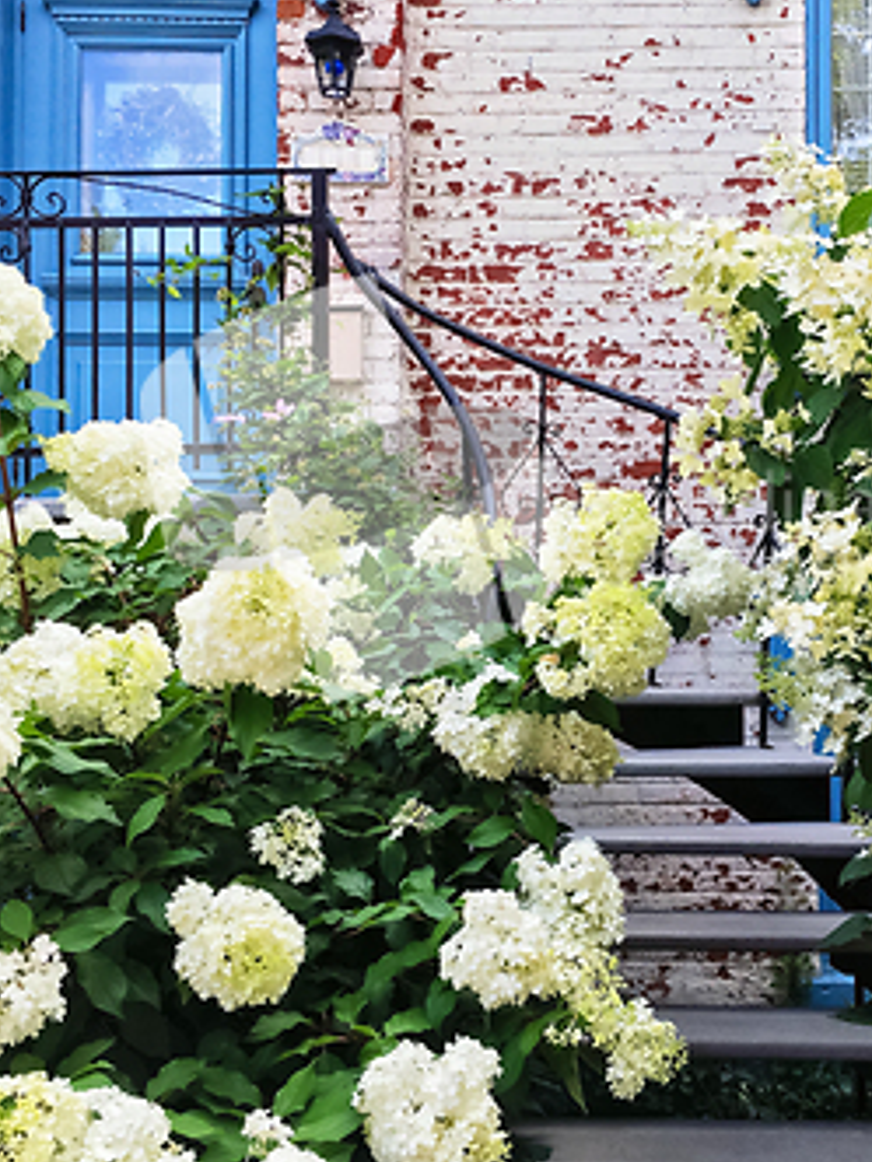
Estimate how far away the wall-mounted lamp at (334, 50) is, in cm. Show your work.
Edges: (328, 4), (352, 87)
Physical size: about 32.1 cm
Size in the image = sqrt((352 - 328)^2 + (87 - 4)^2) = 86 px
Focal length: about 1370 px
Depth = focal length * physical size / size in the image = 1370 * 32.1 / 86 = 511.4 cm
